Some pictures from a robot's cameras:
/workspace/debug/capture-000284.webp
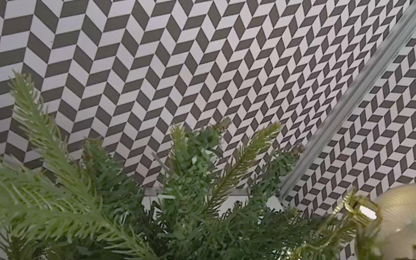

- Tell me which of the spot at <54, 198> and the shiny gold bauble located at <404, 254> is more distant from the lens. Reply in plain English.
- It would be the spot at <54, 198>.
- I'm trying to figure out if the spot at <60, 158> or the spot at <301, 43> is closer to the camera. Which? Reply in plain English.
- It's the spot at <60, 158>.
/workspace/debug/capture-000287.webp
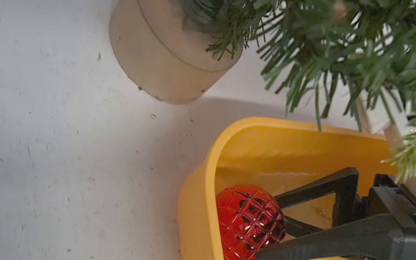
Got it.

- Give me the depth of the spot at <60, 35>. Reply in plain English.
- Estimated at 252 mm.
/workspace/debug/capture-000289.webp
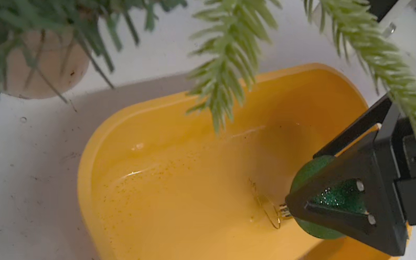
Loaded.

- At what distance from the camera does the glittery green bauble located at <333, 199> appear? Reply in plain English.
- Estimated at 210 mm.
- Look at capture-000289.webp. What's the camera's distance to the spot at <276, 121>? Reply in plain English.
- About 340 mm from the camera.
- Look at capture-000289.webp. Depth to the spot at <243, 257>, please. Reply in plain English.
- Somewhere near 273 mm.
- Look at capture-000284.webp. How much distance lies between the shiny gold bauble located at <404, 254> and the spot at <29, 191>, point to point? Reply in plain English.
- 158 mm
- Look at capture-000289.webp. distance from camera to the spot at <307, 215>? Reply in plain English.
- Estimated at 213 mm.
